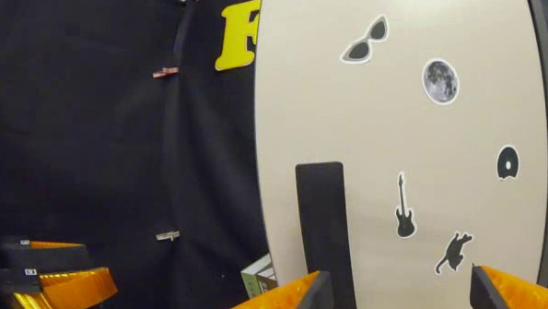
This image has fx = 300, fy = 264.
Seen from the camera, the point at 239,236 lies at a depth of 90 centimeters.
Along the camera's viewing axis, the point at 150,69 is 96 centimeters out.
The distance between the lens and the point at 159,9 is 96 centimeters.
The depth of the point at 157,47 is 96 centimeters.
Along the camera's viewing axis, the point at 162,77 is 95 centimeters out.
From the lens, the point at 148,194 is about 97 centimeters away.
